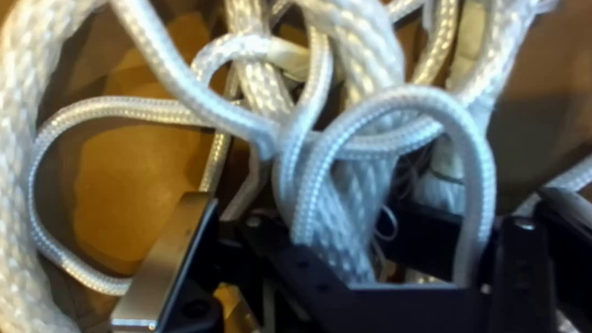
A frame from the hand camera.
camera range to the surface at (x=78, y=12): 12.0 cm
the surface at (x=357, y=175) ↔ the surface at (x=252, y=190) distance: 3.7 cm
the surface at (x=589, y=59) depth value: 14.0 cm
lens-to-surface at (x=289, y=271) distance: 9.6 cm
